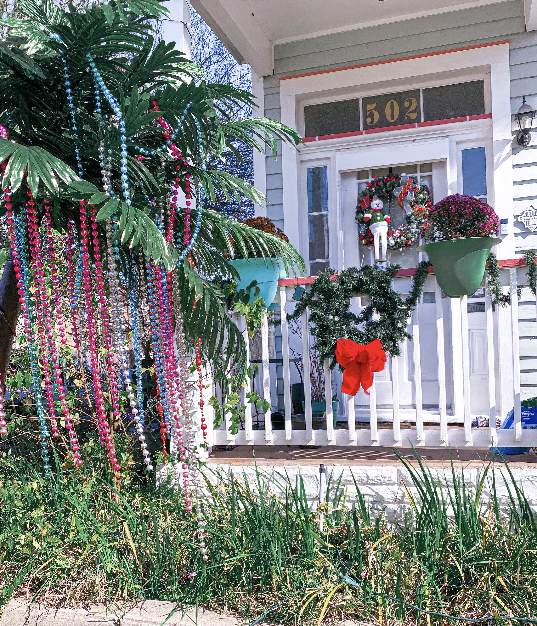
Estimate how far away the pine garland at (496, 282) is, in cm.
245.9
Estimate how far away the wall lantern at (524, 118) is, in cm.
360.7
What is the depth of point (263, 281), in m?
2.701
